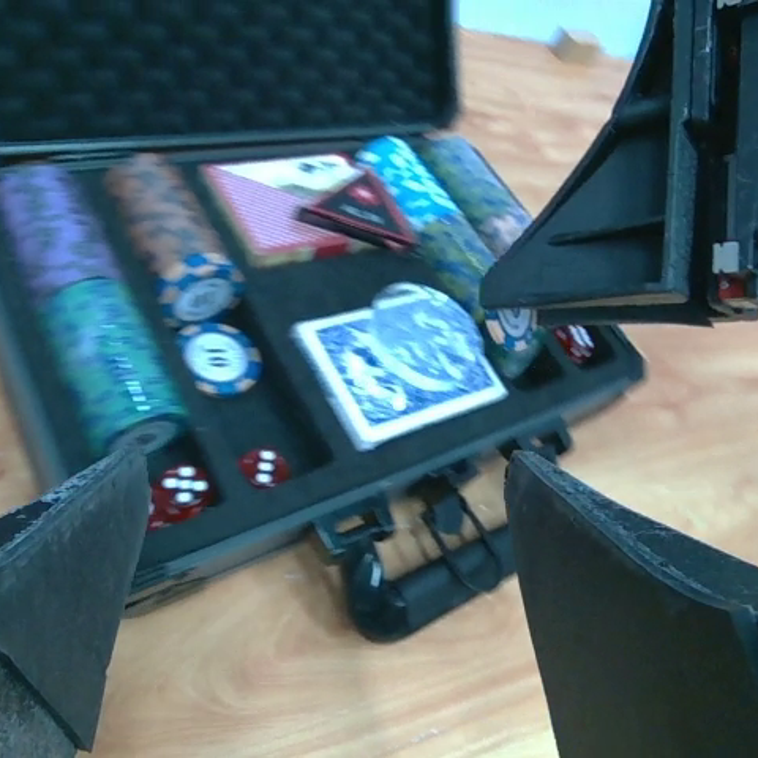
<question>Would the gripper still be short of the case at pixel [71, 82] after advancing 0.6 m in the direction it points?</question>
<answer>Nope.</answer>
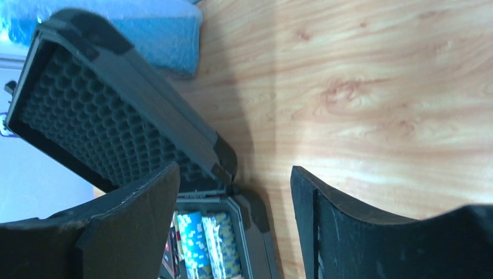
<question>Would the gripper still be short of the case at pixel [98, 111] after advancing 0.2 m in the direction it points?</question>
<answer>Nope.</answer>
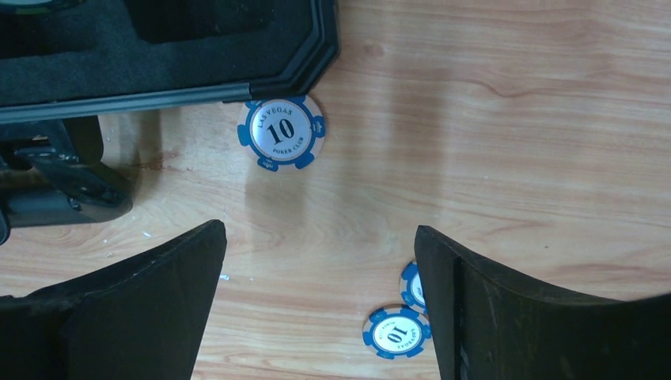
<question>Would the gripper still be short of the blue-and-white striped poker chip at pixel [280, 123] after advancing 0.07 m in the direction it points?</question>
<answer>Nope.</answer>
